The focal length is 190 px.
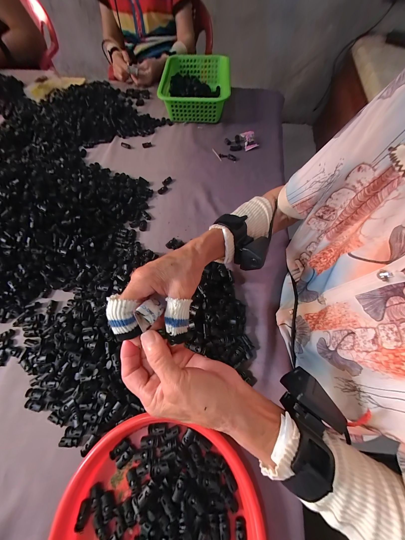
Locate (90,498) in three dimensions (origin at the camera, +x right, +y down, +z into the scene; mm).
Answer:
(-153, 312, 254)

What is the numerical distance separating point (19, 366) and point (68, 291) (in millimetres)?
143

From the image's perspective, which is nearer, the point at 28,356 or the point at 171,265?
the point at 171,265

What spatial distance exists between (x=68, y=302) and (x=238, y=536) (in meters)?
0.437

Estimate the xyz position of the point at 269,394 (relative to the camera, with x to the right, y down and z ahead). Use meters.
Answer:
(0.108, 0.201, 0.301)

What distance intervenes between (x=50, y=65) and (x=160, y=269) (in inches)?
62.05

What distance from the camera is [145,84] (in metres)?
0.722

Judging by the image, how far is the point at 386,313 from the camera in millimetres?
186

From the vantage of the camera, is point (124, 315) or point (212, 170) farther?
point (212, 170)

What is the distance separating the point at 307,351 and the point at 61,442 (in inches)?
15.81

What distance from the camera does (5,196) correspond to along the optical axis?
353 millimetres

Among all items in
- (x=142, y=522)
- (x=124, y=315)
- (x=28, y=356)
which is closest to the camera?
(x=124, y=315)

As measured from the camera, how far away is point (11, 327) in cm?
35.2

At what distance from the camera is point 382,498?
6.40 inches

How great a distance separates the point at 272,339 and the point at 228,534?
0.829 ft

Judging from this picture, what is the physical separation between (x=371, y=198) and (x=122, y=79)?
3.274 feet

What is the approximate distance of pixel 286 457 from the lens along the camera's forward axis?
0.519 ft

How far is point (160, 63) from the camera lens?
28.85 inches

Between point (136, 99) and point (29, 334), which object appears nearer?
point (29, 334)

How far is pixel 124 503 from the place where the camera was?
0.818ft

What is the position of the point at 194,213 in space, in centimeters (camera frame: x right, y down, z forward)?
(-2.1, -14.4, 46.9)

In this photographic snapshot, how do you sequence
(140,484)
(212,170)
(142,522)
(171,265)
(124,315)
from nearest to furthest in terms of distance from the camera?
(124,315) < (171,265) < (142,522) < (140,484) < (212,170)

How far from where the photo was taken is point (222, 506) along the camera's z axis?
0.814ft
